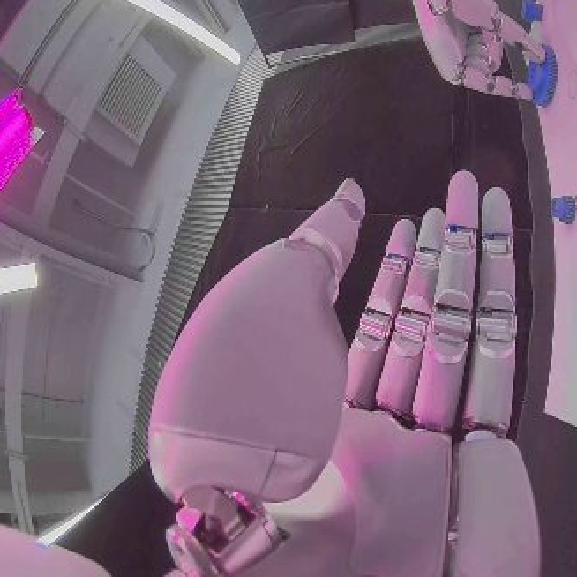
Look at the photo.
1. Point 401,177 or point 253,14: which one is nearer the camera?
Point 401,177
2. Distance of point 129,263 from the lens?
~178.4 centimetres
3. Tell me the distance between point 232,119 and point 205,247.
~72.6 centimetres
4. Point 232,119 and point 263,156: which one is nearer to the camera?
Point 263,156
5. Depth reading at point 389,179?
~70.4 centimetres
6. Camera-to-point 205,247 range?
~129.4 centimetres
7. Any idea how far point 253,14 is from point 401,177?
~106.4 centimetres
